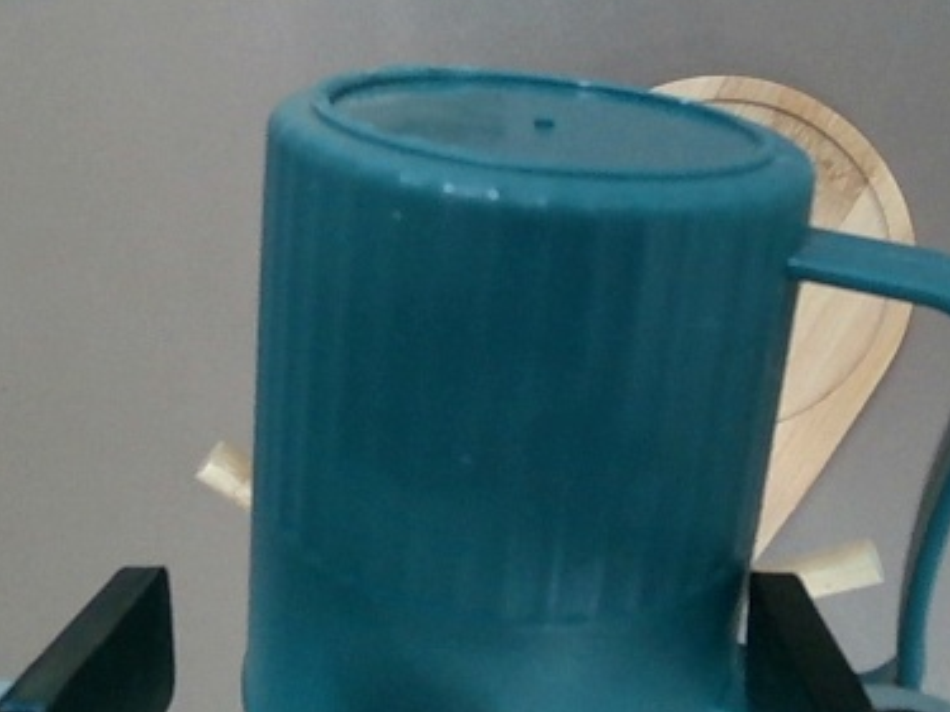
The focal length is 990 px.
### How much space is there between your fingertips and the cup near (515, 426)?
6.6 centimetres

